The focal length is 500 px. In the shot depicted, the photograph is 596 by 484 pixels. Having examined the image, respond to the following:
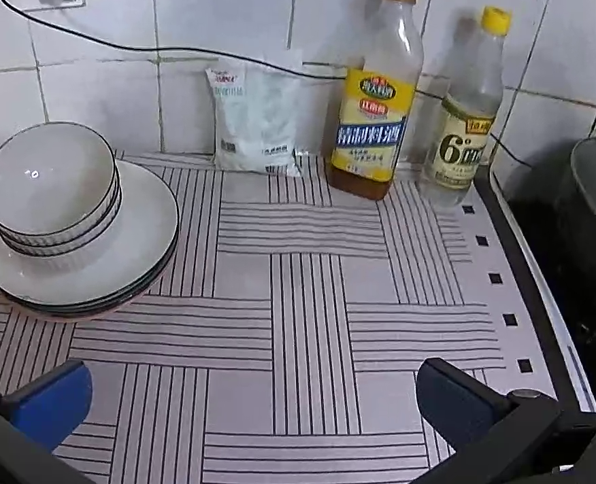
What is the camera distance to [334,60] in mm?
573

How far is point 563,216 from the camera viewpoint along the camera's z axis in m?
0.570

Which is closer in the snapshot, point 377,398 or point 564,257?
point 377,398

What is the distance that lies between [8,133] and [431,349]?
0.589 m

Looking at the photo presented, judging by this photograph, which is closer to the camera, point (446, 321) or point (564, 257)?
point (446, 321)

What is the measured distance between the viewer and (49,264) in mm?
399

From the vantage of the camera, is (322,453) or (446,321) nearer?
(322,453)

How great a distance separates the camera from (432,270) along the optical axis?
0.546m

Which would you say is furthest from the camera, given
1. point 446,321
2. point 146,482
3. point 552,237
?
point 552,237

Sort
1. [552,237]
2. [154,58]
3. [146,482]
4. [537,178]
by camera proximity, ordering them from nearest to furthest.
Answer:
[146,482]
[154,58]
[552,237]
[537,178]

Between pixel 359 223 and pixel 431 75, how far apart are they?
8.27 inches

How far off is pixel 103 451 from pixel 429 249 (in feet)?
1.318

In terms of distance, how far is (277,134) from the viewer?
57.3 centimetres

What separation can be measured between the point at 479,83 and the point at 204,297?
373mm

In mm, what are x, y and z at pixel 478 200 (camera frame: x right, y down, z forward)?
(242, -55, 647)

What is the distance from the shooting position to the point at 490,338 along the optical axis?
48.9 cm

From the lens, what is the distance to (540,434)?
7.7 cm

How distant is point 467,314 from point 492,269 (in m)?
0.082

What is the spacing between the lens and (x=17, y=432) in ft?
0.234

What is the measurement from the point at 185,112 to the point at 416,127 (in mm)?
300

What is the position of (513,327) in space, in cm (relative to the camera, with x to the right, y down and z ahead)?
(23.2, 9.0, 50.2)

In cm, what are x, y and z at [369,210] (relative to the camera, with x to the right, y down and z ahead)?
(8.5, -3.8, 60.3)

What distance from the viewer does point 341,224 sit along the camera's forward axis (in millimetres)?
579
